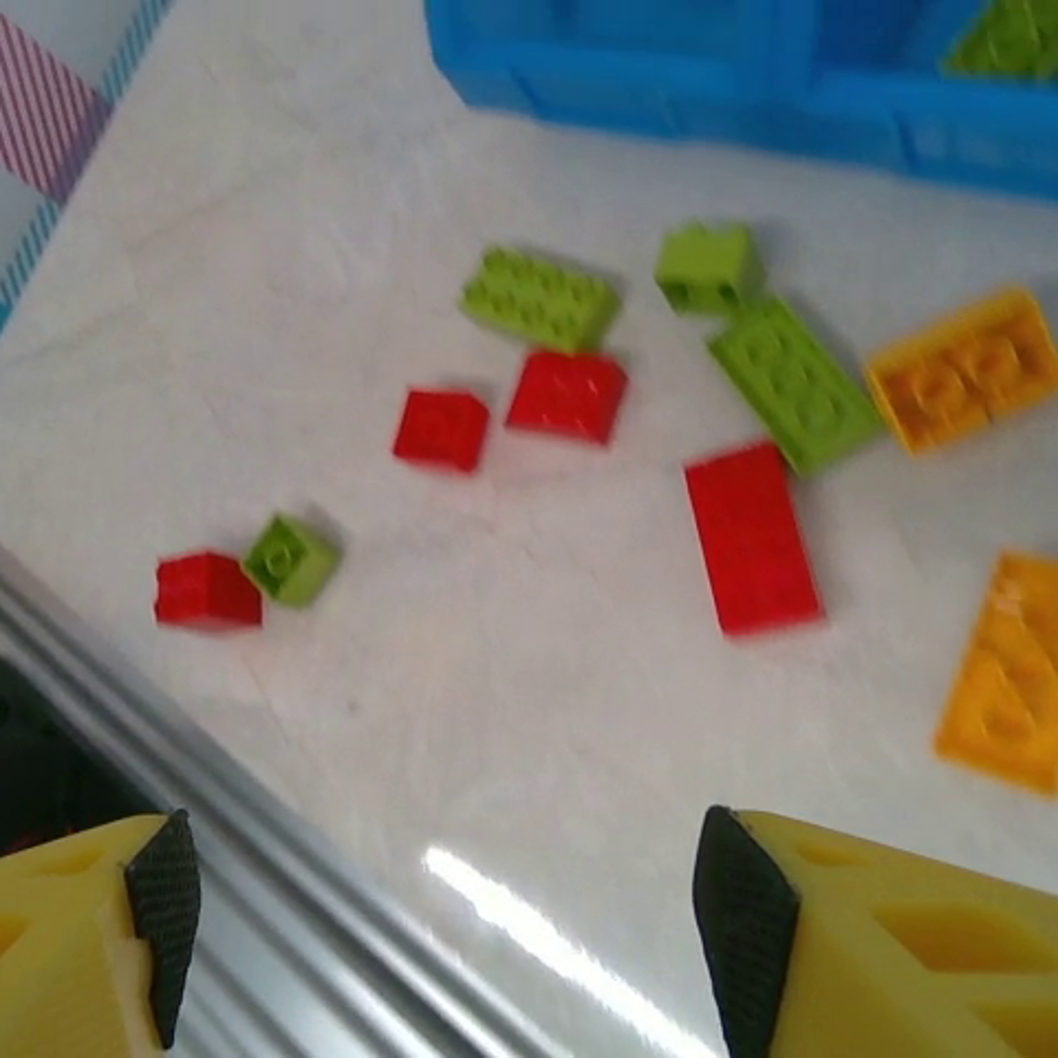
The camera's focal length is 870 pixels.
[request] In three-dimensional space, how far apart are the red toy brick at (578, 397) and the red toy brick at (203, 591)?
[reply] about 18.4 cm
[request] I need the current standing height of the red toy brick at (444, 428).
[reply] about 2.3 cm
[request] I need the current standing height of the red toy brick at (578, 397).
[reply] about 1.7 cm
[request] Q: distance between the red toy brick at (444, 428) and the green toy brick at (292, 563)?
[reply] about 9.2 cm
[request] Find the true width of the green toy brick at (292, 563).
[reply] about 3.6 cm
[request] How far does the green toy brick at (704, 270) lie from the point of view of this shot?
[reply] about 30.9 cm
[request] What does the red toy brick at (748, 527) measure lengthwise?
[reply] about 6.1 cm
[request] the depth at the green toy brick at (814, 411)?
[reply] about 29.9 cm
